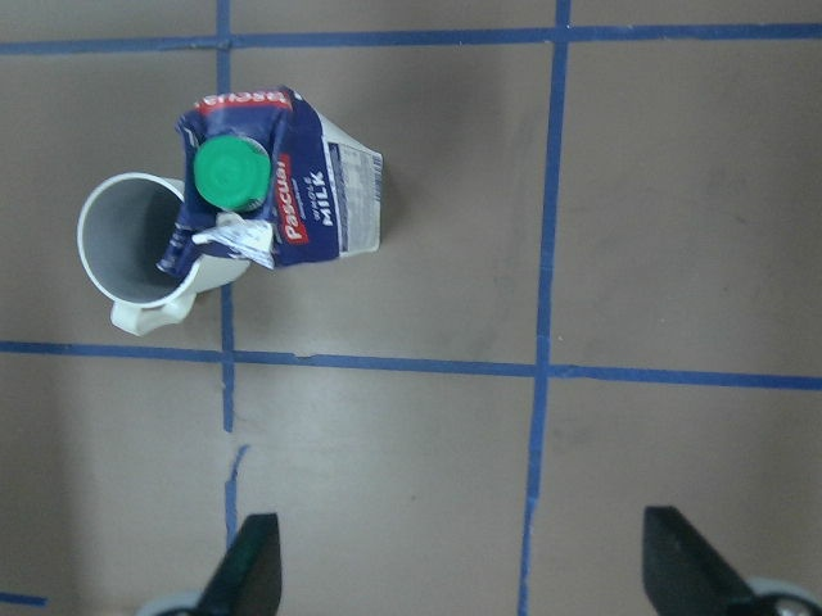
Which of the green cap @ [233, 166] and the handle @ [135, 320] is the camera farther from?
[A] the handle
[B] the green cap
[A]
